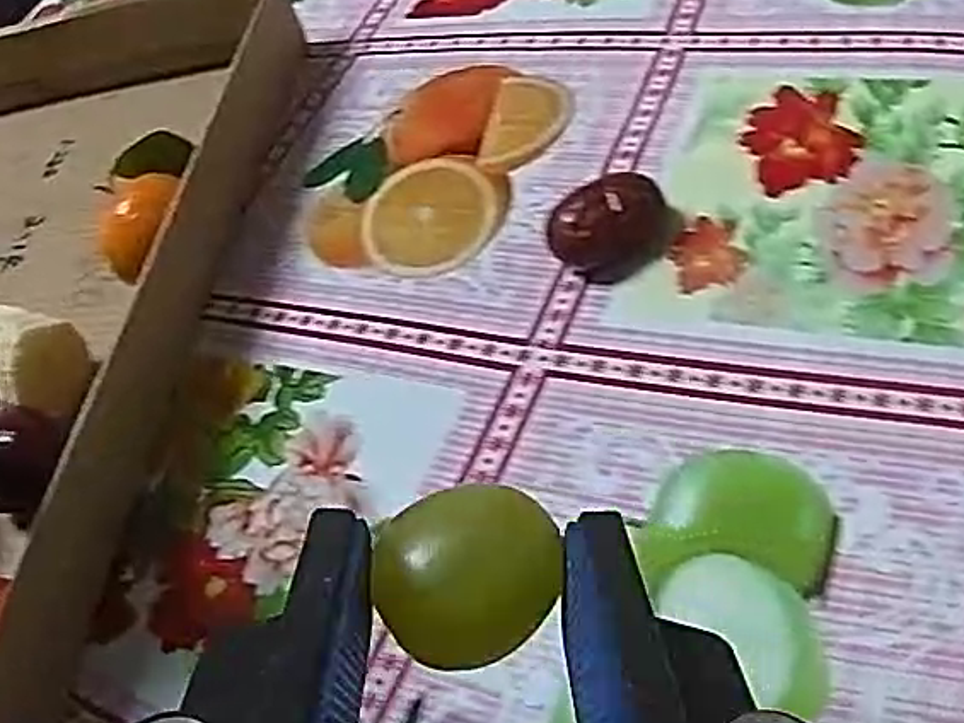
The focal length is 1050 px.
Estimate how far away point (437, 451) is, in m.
0.240
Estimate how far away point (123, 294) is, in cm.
31.4
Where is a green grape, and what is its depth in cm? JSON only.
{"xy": [473, 556], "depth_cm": 12.3}
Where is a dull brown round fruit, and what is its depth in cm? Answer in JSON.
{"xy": [604, 232], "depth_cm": 25.3}
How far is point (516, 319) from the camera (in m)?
0.261
